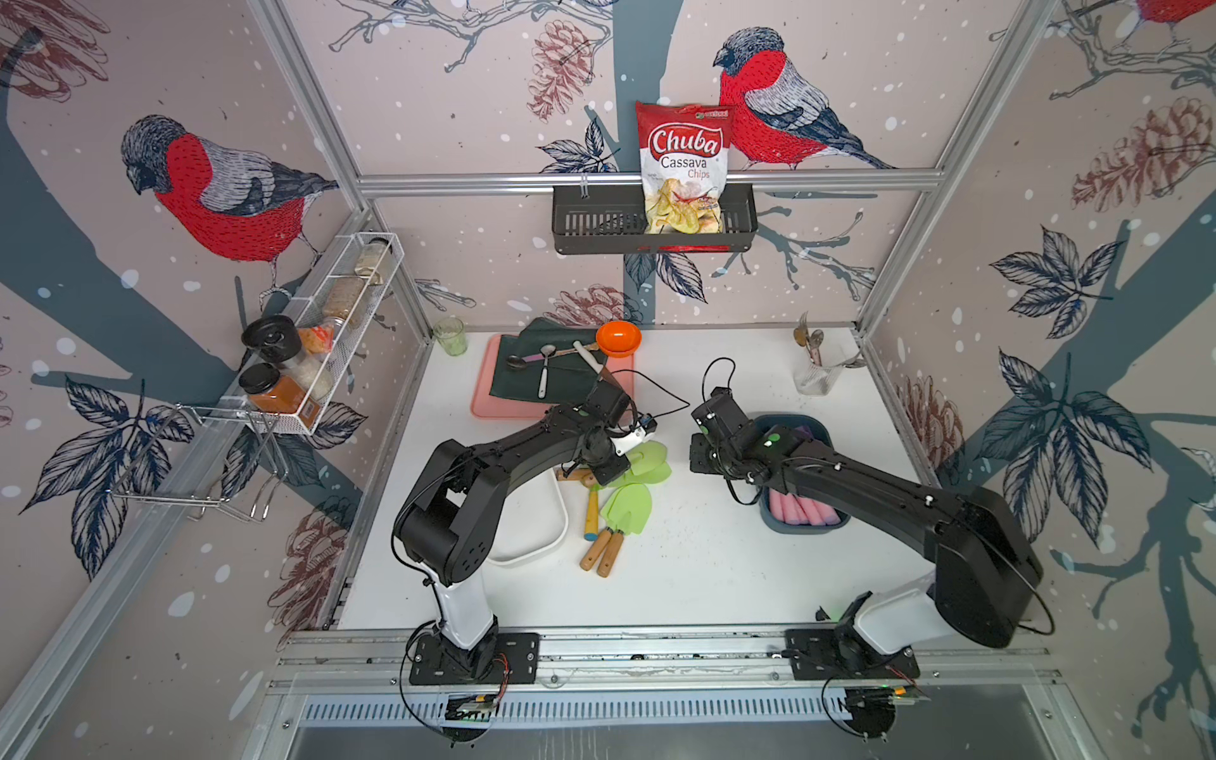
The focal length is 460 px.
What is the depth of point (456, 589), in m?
0.527
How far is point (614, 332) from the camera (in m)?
1.157
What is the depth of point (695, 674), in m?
0.739
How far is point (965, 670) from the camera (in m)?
0.736
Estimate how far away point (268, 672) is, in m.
0.740
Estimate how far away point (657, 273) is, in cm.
117.6
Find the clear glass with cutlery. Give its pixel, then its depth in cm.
(812, 377), 104.2 cm
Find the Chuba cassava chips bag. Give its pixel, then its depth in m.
(686, 188), 0.850 m
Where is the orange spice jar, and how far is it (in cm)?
(266, 388), 60.0 cm
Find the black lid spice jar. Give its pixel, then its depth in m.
(279, 338), 0.630 m
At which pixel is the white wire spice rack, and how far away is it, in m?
(289, 386), 0.635 m
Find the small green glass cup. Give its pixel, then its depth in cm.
(451, 330), 117.9 cm
